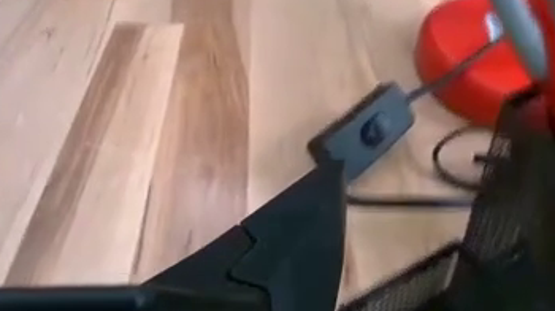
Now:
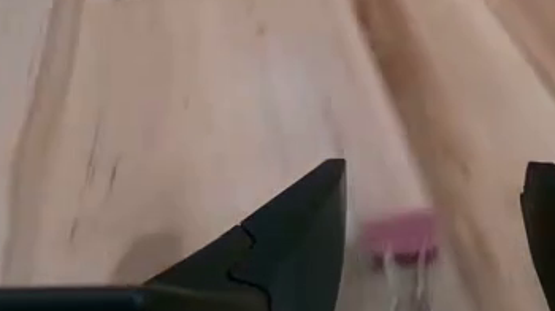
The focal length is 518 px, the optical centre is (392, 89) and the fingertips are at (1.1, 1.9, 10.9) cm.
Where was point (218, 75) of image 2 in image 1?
out of view
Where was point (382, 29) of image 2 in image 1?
[56, 198]
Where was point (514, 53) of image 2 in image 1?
[136, 228]
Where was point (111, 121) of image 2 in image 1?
out of view
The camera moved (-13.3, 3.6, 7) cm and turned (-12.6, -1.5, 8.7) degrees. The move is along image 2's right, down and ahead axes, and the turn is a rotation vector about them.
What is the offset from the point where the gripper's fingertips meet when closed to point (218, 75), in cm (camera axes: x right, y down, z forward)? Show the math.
In image 1: out of view, so can't triangulate
Estimated depth ≈ 15.3 cm
Right of the camera = (x - centre x) × depth / focal length = (218 - 392) × 15.3 / 518 = -5.1 cm
Down from the camera = (y - centre y) × depth / focal length = (75 - 89) × 15.3 / 518 = -0.4 cm
Offset = (right, down, depth) - fingertips = (-5.1, -0.4, 15.3) - (1.1, 1.9, 10.9) = (-6.2, -2.3, 4.4) cm
Would closing now pinch that exact spot? no
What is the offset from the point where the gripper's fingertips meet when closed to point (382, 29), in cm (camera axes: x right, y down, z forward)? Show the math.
In image 1: (56, 198)
Lens distortion: small
Without the rotation = (56, 198) rotated by (12.6, 1.5, -8.7) degrees = (96, 128)
Disparity in x = 96 - 382 = -286 px
Pixels from centre = 96 - 392 = -296 px
Depth = (focal length × move right - pixels from centre × move ahead) / disparity = (518 × (-13.3) - (-296) × 7) / (-286) = (-6889.4 - (-2072)) / (-286) = -4817.4 / (-286) = 16.8 cm
Right of the camera = (x - centre x) × depth / focal length = (382 - 392) × 16.8 / 518 = -0.3 cm
Down from the camera = (y - centre y) × depth / focal length = (29 - 89) × 16.8 / 518 = -1.9 cm
Offset = (right, down, depth) - fingertips = (-0.3, -1.9, 16.8) - (1.1, 1.9, 10.9) = (-1.4, -3.8, 5.9) cm
Would closing now pinch that exact spot? no
